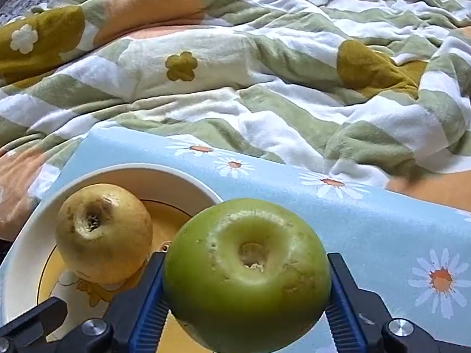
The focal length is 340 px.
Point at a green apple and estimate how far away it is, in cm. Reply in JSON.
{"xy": [247, 268], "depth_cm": 8.8}
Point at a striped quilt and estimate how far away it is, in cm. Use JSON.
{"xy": [319, 58], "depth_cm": 59.4}
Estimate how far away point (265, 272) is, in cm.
8.8
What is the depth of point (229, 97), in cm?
60.3
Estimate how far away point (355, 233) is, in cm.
25.1
